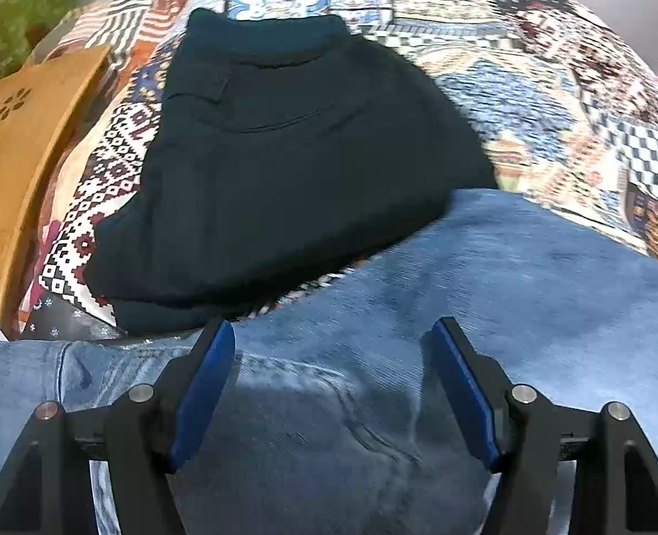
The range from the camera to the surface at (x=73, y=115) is 33.6 centimetres.
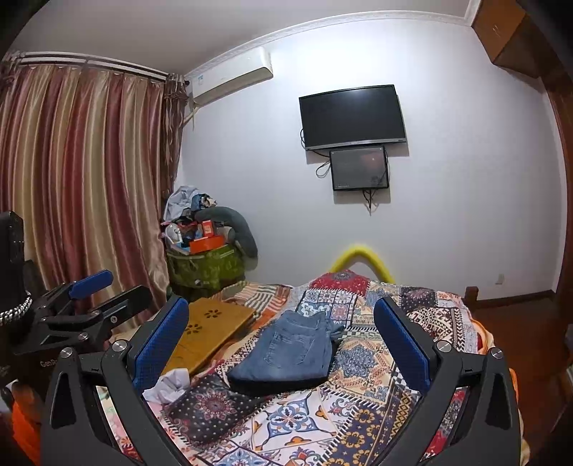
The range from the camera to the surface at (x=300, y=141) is 155.7 centimetres.
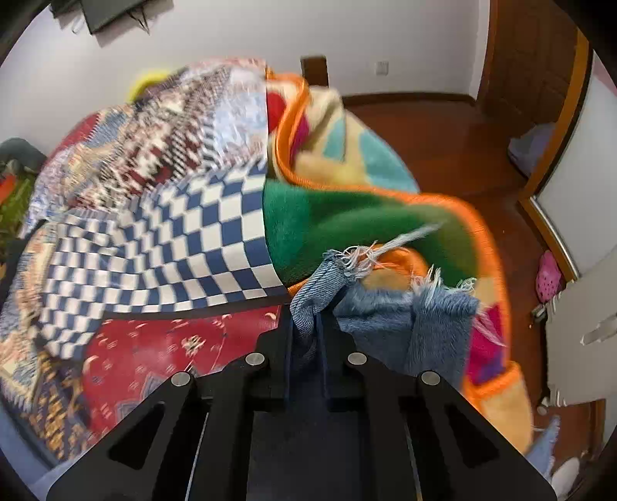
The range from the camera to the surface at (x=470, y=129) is 105.5 centimetres.
